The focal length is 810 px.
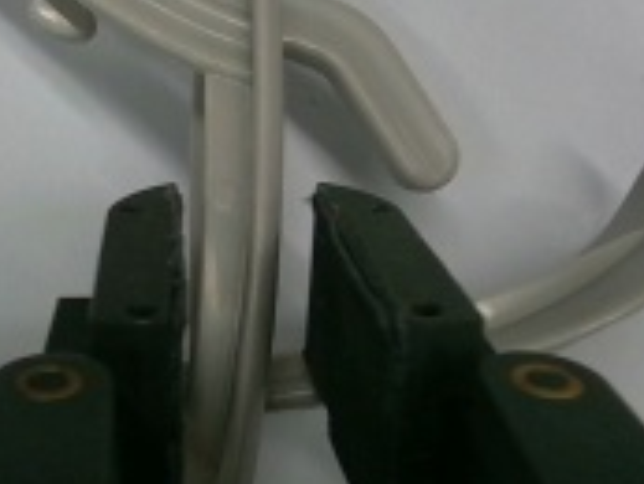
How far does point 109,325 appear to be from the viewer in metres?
0.07

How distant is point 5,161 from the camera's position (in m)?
0.12

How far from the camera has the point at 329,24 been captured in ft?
0.38

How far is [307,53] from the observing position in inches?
4.51

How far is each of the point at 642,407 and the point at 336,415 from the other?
0.07 meters

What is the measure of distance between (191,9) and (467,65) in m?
0.05

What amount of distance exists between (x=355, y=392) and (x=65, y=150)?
0.07m

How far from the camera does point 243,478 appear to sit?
3.44 inches

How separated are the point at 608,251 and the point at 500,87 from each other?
34 millimetres

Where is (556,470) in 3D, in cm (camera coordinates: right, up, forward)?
(1.6, -1.6, 6.2)

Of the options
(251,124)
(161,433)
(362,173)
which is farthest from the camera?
(362,173)

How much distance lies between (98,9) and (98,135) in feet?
0.08

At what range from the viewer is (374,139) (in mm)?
117

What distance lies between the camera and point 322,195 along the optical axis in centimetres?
11.6

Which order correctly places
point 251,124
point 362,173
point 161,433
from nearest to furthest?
point 161,433
point 251,124
point 362,173

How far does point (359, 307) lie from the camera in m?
0.08

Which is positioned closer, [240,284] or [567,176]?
[240,284]

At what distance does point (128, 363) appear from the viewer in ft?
0.23

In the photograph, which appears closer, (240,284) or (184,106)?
(240,284)

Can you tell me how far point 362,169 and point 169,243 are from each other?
5.2 cm

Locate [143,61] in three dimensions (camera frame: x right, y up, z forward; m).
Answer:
(-0.029, 0.029, 0.128)

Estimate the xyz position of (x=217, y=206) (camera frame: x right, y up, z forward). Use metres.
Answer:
(-0.012, 0.004, 0.094)

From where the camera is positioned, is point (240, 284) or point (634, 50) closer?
point (240, 284)
